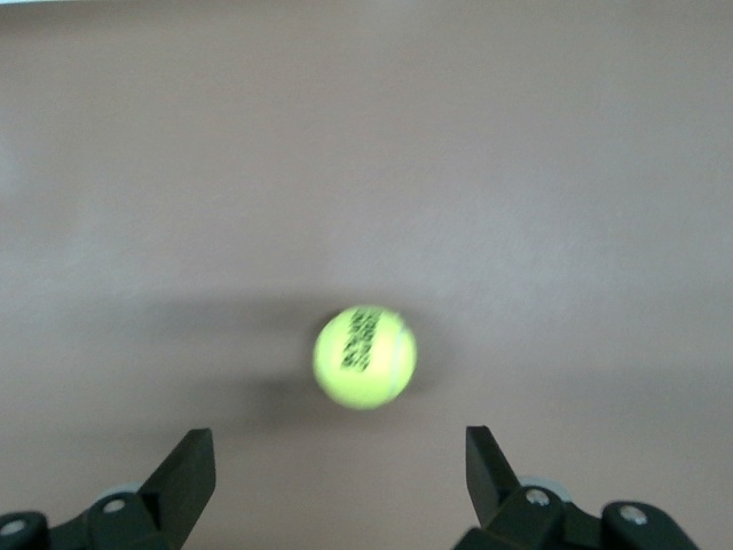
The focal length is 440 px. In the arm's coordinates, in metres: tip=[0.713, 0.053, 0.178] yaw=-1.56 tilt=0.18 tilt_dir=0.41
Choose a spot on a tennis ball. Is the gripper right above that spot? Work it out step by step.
Tennis ball: at (364, 354)
Spot straight below the gripper: (364, 380)
Gap right in the image: about 0.001 m
Gap up in the image: about 0.016 m
Image right, in the arm's axes = (cos(yaw), sin(yaw)) = (cos(-1.56), sin(-1.56)) = (0.011, -1.000)
Image up, in the arm's axes = (-sin(yaw), cos(yaw)) = (1.000, 0.011)
Move = gap right * image right + gap up * image up = 0.001 * (0.011, -1.000) + 0.016 * (1.000, 0.011) = (0.016, -0.001) m
Target = tip + move = (0.713, 0.053) + (0.016, -0.001) = (0.729, 0.052) m
Length of the move = sqrt(0.016^2 + (-0.001)^2) = 0.016 m
Lined up (within 0.02 m)? 0.016 < 0.02, so yes
